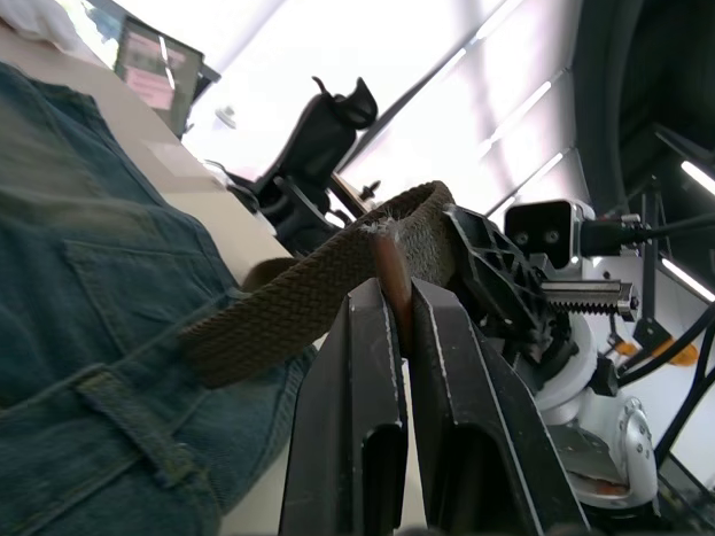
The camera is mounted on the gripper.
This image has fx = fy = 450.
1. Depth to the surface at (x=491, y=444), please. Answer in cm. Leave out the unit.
5.9
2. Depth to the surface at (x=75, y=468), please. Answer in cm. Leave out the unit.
16.2
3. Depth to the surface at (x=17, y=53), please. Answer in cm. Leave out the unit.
43.1
